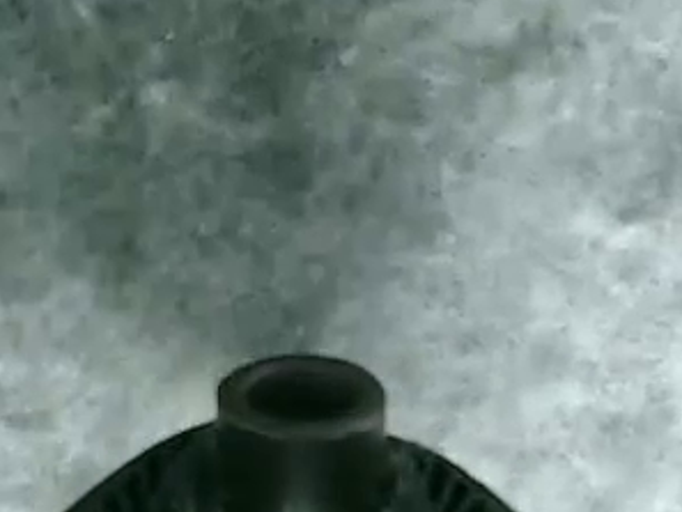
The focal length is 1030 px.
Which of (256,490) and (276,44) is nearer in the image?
(256,490)

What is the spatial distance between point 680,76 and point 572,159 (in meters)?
0.02

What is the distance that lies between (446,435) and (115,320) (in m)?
0.06

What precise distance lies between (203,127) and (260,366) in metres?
0.05

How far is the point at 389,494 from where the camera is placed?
0.11 metres

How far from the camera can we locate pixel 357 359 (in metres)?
0.16

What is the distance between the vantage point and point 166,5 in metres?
0.15

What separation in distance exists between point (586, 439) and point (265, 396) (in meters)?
0.08

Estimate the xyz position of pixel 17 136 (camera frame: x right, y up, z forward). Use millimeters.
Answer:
(-47, 17, 150)

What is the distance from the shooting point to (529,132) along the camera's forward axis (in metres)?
0.16

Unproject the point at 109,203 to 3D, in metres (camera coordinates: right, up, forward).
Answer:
(-0.034, 0.008, 0.153)

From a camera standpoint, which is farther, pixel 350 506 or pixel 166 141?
pixel 166 141

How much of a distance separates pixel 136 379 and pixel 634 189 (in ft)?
0.28

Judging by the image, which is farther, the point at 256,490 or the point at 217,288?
the point at 217,288

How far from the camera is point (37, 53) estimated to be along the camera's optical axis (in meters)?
0.15

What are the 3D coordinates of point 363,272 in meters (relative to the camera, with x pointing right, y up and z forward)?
(0.004, -0.003, 0.160)

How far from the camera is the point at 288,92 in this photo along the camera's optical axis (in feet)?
0.51

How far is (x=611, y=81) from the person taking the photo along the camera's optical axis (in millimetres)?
166

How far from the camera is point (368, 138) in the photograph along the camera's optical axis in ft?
0.52

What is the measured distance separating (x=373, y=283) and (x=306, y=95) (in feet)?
0.10

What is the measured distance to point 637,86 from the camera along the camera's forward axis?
167mm
